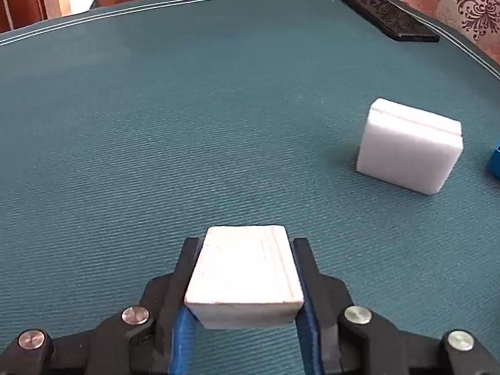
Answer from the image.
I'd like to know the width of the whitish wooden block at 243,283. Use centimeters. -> 3.0 cm.
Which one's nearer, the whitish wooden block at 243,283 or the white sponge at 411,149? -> The whitish wooden block.
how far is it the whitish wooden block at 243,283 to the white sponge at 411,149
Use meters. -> 0.141 m.
